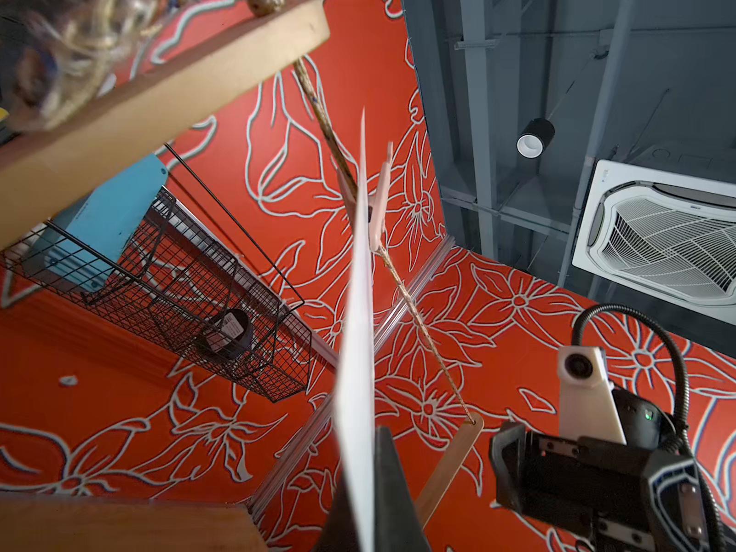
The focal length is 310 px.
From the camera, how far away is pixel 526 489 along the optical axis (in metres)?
0.283

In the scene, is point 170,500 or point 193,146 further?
point 170,500

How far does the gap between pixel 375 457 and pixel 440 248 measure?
1.037 meters

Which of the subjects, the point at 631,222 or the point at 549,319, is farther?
the point at 631,222

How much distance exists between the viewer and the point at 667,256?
1.780m

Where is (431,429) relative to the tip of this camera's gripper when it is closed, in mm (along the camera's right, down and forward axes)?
(163, 322, 710)

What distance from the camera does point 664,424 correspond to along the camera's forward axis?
28.6 cm

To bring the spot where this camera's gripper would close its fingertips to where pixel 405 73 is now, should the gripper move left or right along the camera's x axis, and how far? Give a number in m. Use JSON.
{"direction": "right", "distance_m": 0.085}

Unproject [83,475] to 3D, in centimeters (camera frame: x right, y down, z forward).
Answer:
(-44.6, 29.3, 50.2)

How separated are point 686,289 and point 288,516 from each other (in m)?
2.420

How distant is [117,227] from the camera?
1.054 feet

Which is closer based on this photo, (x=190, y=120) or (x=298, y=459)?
(x=190, y=120)

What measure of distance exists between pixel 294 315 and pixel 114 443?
0.341 metres

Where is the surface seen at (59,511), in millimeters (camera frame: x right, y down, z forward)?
(-426, 304, 444)

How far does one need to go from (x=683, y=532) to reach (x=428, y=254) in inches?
33.86

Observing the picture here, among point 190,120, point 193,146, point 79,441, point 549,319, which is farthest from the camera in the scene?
point 549,319

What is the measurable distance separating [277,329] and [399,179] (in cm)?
45.7

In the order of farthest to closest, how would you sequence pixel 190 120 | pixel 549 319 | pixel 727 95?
pixel 727 95
pixel 549 319
pixel 190 120

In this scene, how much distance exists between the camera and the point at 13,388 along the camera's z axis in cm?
40.2

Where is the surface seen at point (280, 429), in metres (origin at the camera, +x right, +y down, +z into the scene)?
(-0.227, 0.373, 0.821)

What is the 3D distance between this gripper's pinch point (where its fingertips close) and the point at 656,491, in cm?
25.6

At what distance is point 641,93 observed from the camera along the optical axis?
1992 millimetres

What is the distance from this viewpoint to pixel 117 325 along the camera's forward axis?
1.484 feet

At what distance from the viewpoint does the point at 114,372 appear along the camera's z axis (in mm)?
483

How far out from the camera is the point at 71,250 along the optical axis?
0.274m

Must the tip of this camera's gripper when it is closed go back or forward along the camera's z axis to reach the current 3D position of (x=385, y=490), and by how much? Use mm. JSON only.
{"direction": "back", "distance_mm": 26}

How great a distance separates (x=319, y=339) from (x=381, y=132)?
477 millimetres
